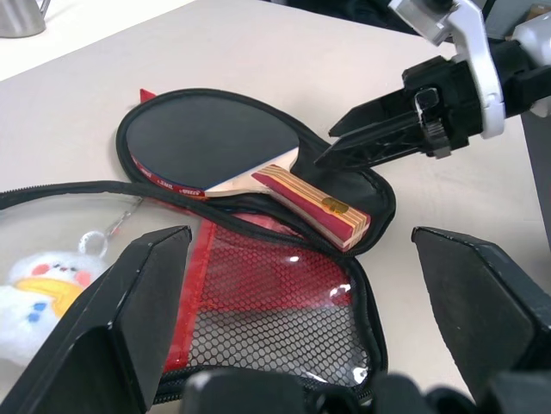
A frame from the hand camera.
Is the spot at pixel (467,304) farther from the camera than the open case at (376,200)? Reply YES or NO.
NO.
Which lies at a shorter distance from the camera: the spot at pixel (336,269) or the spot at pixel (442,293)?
The spot at pixel (442,293).
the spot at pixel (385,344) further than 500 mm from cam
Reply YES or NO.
NO.
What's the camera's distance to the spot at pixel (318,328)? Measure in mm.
About 211 mm.
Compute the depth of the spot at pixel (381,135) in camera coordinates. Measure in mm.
About 214 mm.
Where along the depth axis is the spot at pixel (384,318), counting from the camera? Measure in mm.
About 226 mm.
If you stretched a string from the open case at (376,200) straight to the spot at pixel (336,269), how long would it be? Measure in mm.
About 85 mm.
